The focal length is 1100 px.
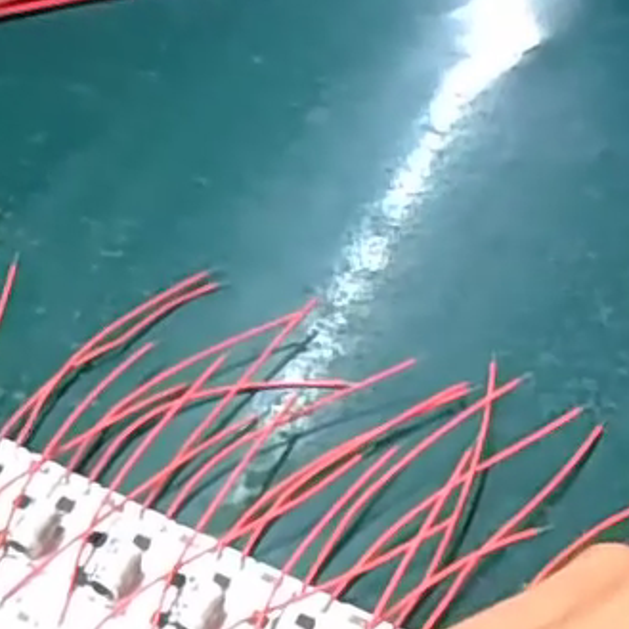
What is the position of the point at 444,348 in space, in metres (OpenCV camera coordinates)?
(0.041, 0.011, 0.351)

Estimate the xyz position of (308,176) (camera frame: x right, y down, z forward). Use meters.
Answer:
(-0.002, -0.052, 0.410)

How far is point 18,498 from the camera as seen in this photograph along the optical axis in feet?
1.020

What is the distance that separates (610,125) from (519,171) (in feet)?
0.158

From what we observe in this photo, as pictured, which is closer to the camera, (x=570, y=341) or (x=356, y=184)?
(x=570, y=341)

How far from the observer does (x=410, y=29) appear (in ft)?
1.549

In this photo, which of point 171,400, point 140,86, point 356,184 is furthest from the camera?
point 140,86

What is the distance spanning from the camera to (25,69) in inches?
17.92

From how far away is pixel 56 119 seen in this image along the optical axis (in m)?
0.434

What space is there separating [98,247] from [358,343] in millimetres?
102

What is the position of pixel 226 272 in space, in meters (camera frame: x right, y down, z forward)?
(-0.030, -0.015, 0.373)

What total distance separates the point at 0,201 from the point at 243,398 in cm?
12.7

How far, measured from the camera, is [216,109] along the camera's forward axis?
0.443 m

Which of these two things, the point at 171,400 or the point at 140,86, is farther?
the point at 140,86

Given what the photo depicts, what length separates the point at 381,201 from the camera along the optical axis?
0.397 meters

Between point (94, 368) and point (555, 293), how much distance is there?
0.506 feet

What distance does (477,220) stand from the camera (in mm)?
391

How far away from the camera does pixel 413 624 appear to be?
0.291 m

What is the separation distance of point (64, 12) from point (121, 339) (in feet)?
0.645

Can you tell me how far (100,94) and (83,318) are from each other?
5.00 inches

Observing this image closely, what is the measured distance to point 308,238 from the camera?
1.265 feet

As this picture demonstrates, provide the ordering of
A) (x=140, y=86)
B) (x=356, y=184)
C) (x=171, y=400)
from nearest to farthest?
1. (x=171, y=400)
2. (x=356, y=184)
3. (x=140, y=86)
